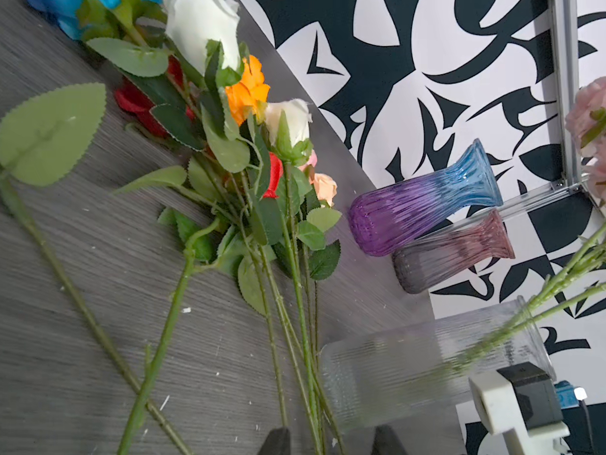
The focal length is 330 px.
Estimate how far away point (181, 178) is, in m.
0.227
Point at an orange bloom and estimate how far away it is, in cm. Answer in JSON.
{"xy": [246, 95], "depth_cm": 31.1}
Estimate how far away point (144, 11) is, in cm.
21.9
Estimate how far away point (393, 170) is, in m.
0.797
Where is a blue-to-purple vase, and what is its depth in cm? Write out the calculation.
Pixel: (393, 214)
Edge pixels: (352, 232), (491, 170)
Size in the image = sqrt((491 - 352)^2 + (232 - 170)^2) = 152 px
Real size ≈ 21.8 cm
Distance from the camera = focal length * real size / size in the image = 330 * 21.8 / 152 = 47.3 cm
